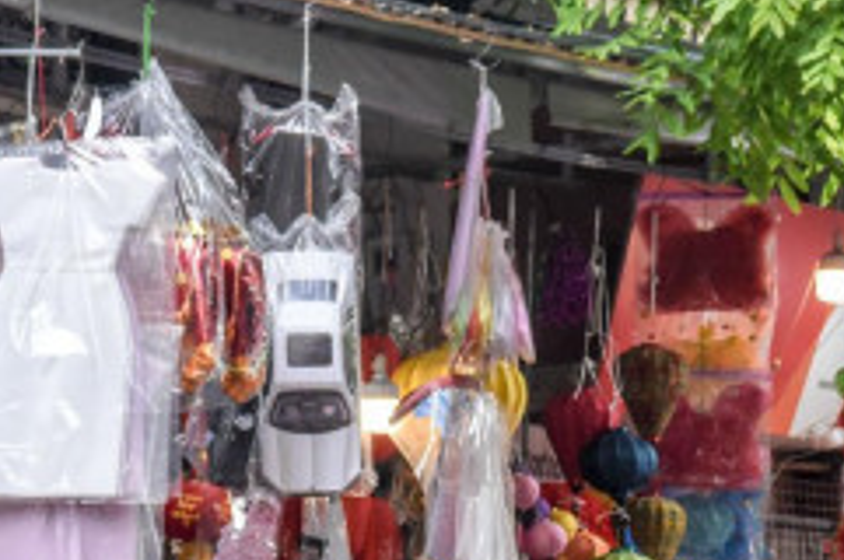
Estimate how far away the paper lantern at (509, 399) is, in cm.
1277.3
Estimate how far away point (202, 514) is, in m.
11.727
